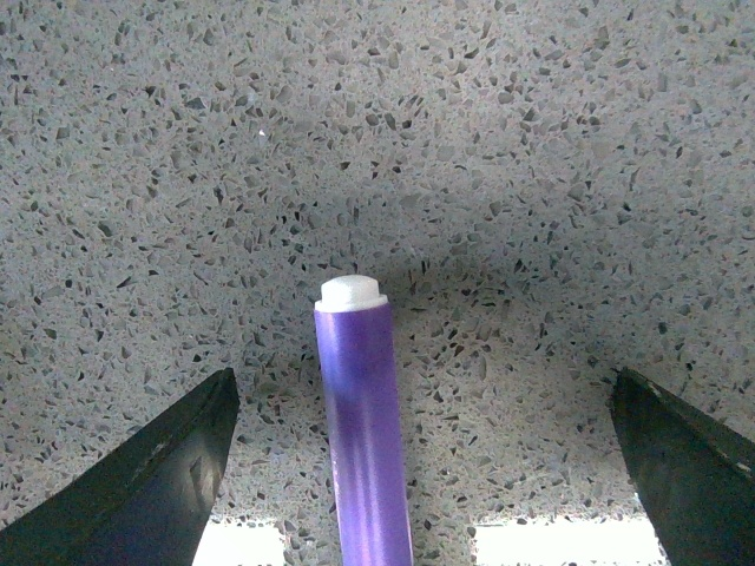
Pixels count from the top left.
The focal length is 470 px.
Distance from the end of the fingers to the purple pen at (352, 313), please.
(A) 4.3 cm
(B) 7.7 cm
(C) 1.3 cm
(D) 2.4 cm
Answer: (D) 2.4 cm
